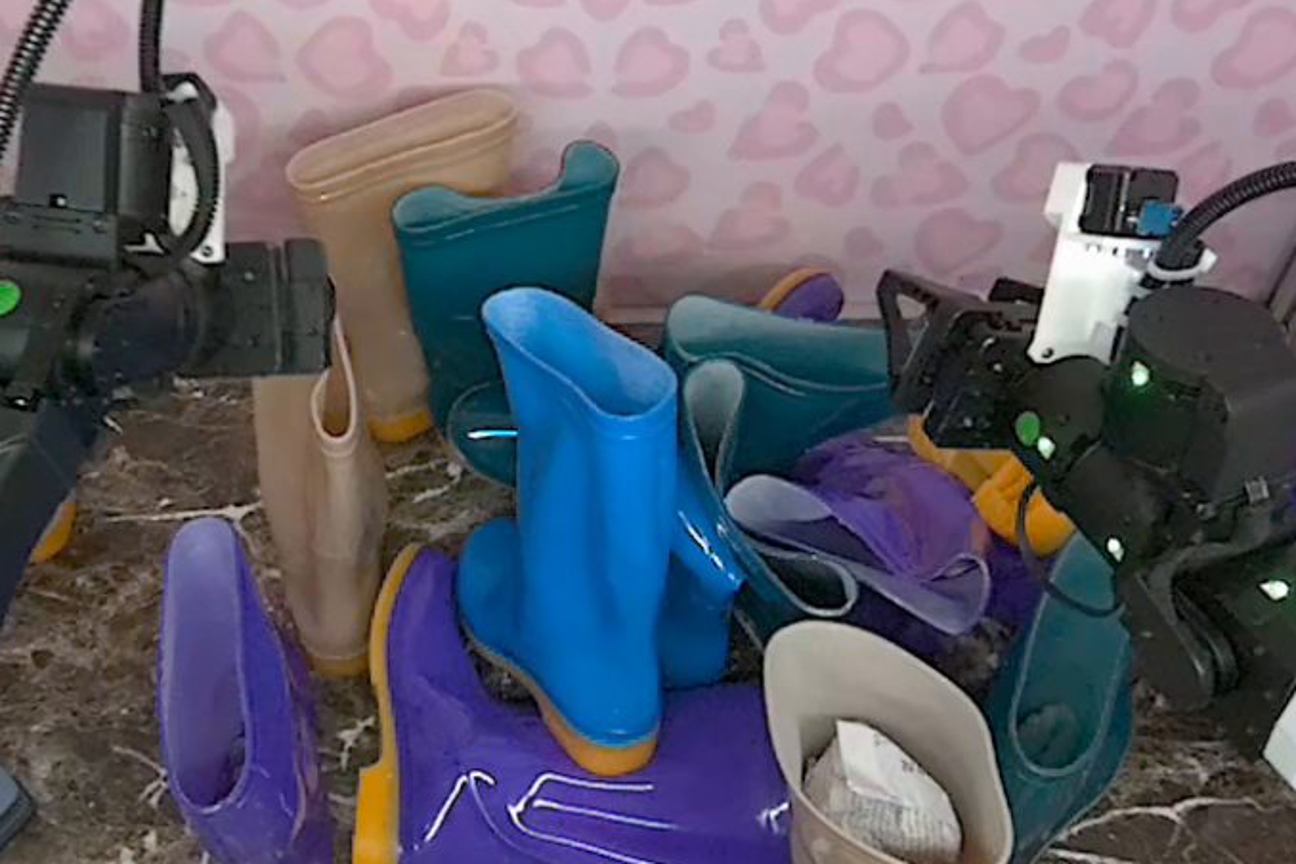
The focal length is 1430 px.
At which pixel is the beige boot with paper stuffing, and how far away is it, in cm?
(893, 748), 74.7 cm
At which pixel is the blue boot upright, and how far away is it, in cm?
(601, 591), 81.0 cm
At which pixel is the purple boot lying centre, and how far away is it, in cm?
(463, 794), 87.7 cm
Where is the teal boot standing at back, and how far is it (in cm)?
(461, 249), 94.2 cm
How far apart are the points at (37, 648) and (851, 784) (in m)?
0.599
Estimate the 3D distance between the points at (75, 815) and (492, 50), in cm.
62.2
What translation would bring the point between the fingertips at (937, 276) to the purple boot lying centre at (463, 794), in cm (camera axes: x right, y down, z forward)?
-25.3, 30.3, 12.9
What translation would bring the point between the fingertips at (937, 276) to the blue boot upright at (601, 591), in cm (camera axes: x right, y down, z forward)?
-17.3, 17.1, 6.2
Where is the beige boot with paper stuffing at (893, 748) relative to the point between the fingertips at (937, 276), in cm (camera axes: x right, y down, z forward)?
-2.3, 24.7, -0.1
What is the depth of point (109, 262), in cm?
57.7
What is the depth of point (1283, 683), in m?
0.523
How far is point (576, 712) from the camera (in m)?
0.863
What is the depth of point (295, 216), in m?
0.981
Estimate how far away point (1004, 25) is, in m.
1.063
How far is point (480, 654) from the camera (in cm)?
96.0
